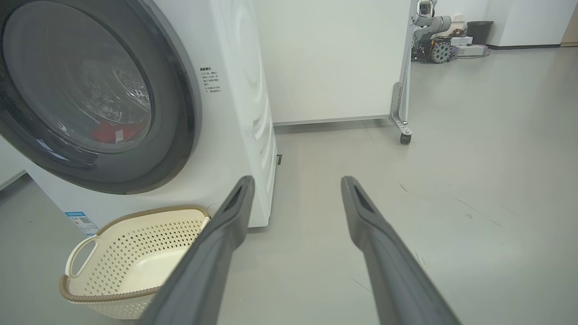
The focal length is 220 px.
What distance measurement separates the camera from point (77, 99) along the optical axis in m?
0.471

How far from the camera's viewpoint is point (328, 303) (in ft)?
1.559

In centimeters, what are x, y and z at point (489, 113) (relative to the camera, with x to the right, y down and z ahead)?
(104.8, -34.9, 112.5)

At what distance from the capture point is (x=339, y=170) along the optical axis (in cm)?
86.6

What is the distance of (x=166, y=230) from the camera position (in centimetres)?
59.3

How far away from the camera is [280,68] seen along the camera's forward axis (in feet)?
3.050

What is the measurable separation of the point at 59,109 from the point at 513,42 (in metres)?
3.371

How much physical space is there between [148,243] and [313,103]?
83.6 centimetres

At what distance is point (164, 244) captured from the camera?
0.608m

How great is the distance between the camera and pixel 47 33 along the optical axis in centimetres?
37.4

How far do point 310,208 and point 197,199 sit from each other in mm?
343

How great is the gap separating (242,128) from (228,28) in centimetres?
18.2

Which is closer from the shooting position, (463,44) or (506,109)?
(506,109)

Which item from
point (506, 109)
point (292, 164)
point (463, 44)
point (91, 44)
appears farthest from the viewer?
point (463, 44)

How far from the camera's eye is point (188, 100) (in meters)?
0.388

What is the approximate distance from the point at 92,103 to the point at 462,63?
2763 millimetres

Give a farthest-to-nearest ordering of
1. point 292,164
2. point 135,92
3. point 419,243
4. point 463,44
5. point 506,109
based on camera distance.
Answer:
point 463,44 > point 506,109 > point 292,164 > point 419,243 > point 135,92

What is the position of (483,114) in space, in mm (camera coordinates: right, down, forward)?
(1016, -343, 1123)

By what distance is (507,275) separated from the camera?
0.476 m

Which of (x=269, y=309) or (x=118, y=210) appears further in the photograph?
(x=118, y=210)

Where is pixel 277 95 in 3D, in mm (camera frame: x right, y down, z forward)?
(-51, -382, 1000)

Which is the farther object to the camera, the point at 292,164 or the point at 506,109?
the point at 506,109

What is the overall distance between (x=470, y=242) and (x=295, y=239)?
0.453m
